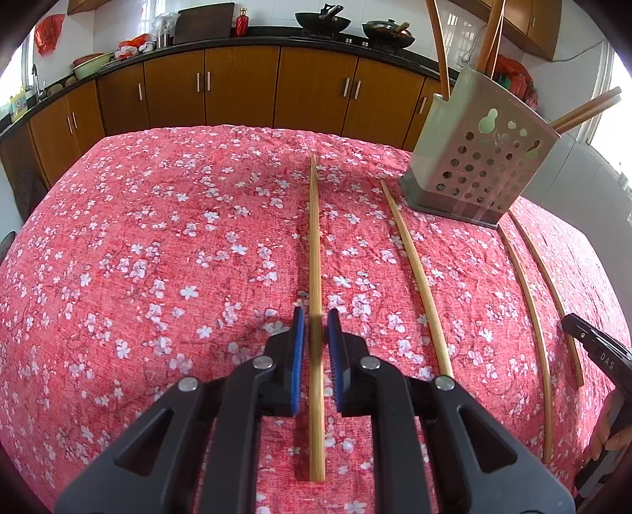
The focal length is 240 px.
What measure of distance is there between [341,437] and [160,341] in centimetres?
10.3

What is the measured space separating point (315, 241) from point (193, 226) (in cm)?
8.7

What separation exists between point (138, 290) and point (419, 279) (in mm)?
182

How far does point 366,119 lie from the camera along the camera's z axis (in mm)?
1121

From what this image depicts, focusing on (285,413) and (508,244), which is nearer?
(285,413)

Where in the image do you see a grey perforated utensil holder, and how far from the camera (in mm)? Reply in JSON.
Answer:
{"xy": [480, 158], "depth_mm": 160}

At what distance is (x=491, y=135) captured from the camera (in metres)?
0.139

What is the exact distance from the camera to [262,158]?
22.3 cm

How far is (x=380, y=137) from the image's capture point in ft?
3.962

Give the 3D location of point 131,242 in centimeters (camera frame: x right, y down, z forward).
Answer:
(-13.2, -1.1, 13.8)

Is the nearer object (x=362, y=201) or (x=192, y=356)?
(x=192, y=356)

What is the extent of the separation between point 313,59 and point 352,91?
25.7 cm

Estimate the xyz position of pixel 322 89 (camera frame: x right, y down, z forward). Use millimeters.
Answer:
(36, -831, 986)

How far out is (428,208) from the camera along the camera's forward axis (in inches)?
8.26

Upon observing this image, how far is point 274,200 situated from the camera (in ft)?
0.611

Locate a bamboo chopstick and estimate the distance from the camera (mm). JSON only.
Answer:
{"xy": [315, 245], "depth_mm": 158}

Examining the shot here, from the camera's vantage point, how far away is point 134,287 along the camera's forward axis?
0.390 feet

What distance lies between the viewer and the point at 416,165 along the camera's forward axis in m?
0.203

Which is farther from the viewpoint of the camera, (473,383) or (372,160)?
(372,160)
